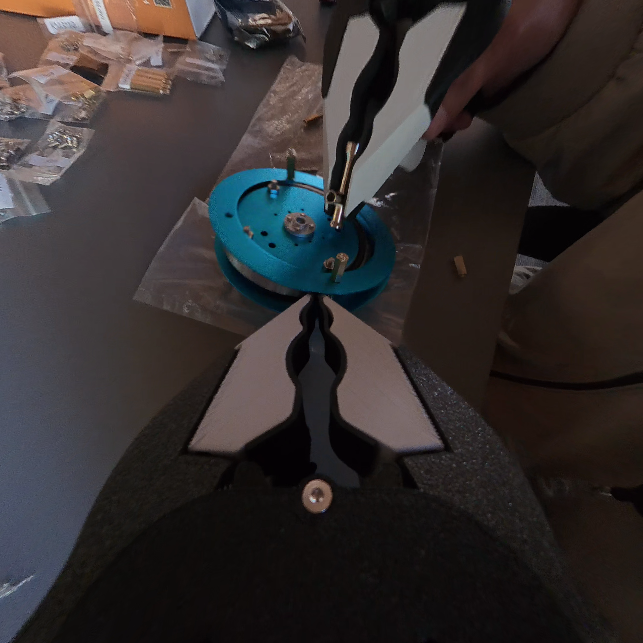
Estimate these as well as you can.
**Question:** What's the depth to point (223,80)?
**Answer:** Looks like 0.26 m.

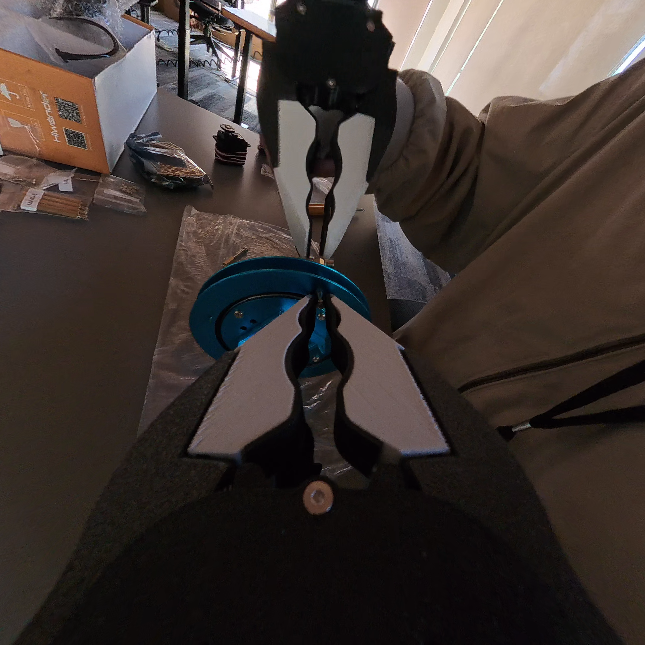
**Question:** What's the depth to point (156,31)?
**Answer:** Looks like 3.13 m.

